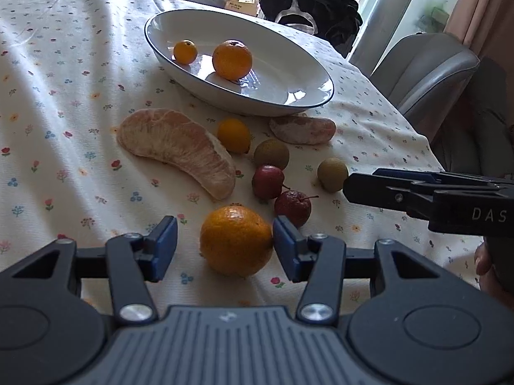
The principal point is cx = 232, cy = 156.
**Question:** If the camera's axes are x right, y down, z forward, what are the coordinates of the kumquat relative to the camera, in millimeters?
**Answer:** [-41, -97, 297]

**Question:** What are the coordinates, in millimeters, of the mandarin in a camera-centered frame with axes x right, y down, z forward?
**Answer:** [4, 42, 138]

